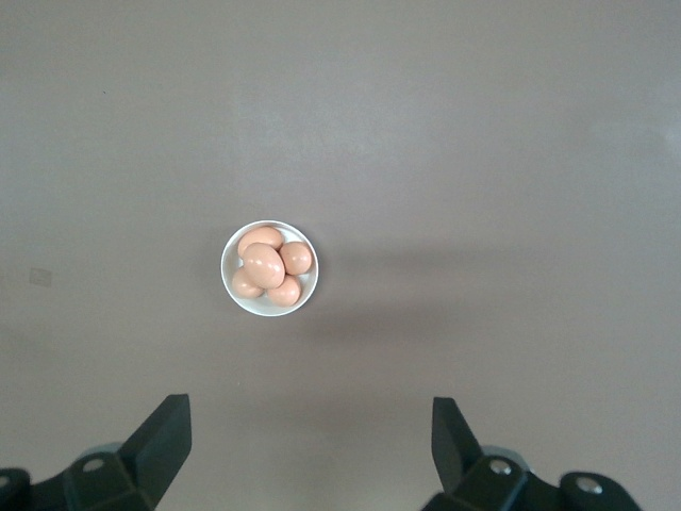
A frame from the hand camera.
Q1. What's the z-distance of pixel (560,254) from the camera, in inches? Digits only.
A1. 21.4

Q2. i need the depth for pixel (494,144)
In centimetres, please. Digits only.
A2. 52.0

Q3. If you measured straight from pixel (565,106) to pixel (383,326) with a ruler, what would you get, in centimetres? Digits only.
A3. 36.4

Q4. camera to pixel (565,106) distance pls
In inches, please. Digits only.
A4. 20.1

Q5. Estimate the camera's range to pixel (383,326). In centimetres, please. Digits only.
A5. 56.2

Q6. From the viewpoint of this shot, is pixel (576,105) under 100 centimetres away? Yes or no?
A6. Yes.

